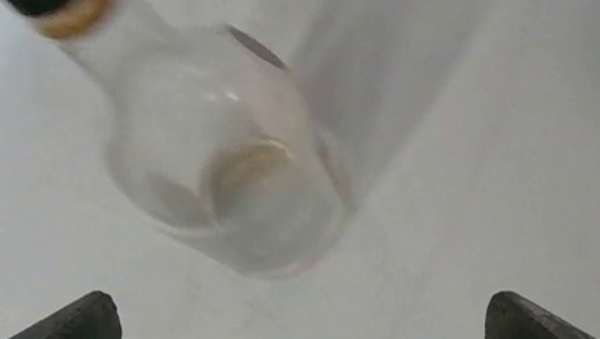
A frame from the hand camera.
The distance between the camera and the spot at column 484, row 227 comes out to 386mm.
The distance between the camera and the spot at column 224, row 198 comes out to 278mm.
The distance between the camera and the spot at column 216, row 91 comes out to 261mm.
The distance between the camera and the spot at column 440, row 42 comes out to 426mm.
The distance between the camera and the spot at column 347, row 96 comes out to 428mm.
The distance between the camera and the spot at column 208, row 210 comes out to 280mm.
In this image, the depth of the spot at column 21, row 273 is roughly 438mm.
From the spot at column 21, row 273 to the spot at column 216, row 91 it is 247mm.
